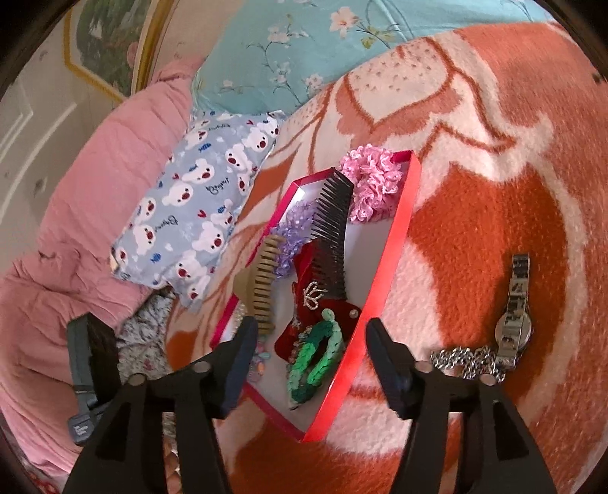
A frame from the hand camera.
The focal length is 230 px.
Which object lies further away from the lens, the orange blanket at (494, 190) or the spot at (499, 297)?
[a] the orange blanket at (494, 190)
[b] the spot at (499, 297)
-> a
camera to the spot at (496, 345) longer than camera to the spot at (446, 139)?
[a] No
[b] Yes
-> a
The spot at (226, 83) — depth?
[a] 48.9 cm
[b] 80.4 cm
-> a
